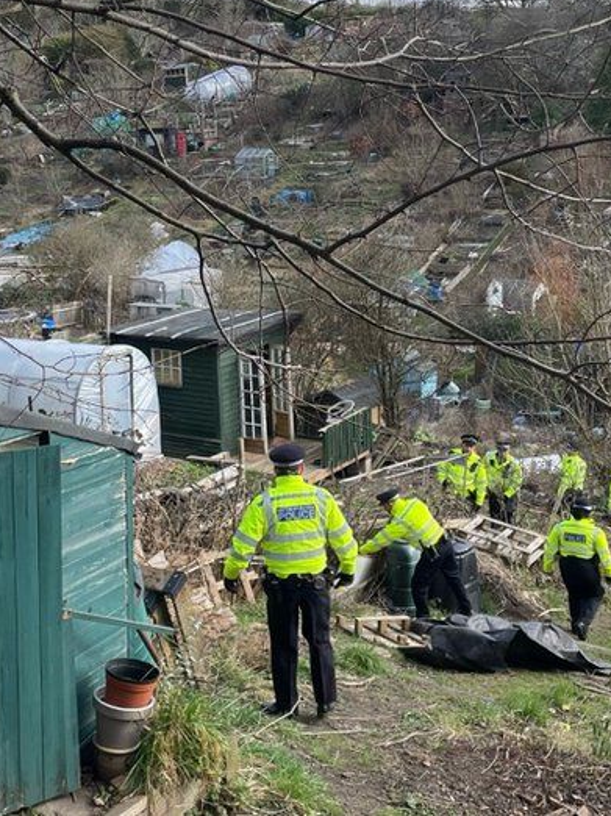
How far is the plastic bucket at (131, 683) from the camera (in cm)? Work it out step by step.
Endpoints: (103, 679), (159, 679)
Real size ~ 29.4 cm
Apparent size = 159 - 103 = 56 px
Focal length ~ 1270 px
Distance = focal length * real size / apparent size = 1270 * 29.4 / 56 = 666.8 cm
